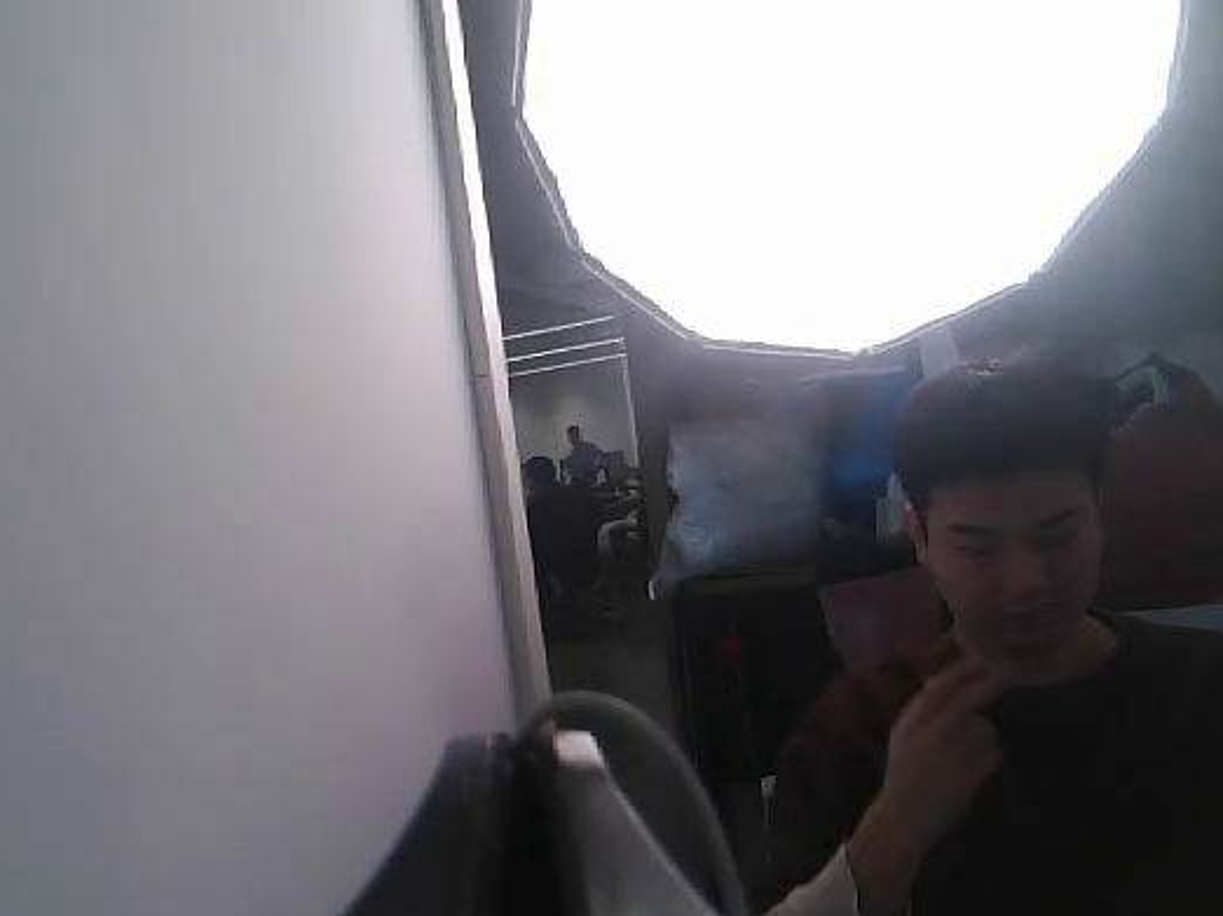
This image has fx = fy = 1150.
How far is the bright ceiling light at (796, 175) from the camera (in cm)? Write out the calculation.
Physical span ≈ 74.1 cm
Opposite edges: (554, 175), (1114, 175)
Span in pixels = 1114 - 554 = 560 px
Distance from the camera = focal length × physical span / span in pixels = 1150 × 74.1 / 560 = 152.2 cm
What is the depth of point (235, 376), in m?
0.924
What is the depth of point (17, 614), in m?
0.687
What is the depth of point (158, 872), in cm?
78.0
